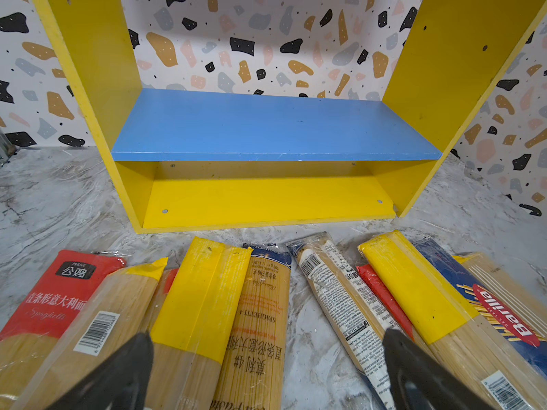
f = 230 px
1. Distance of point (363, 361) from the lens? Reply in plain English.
Maybe 26 centimetres.
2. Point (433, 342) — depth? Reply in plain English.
Estimated at 28 centimetres.
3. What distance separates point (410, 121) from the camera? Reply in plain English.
Close to 45 centimetres.
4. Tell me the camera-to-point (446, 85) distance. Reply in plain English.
Estimated at 38 centimetres.
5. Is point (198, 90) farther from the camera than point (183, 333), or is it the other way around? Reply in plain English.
It would be point (198, 90).
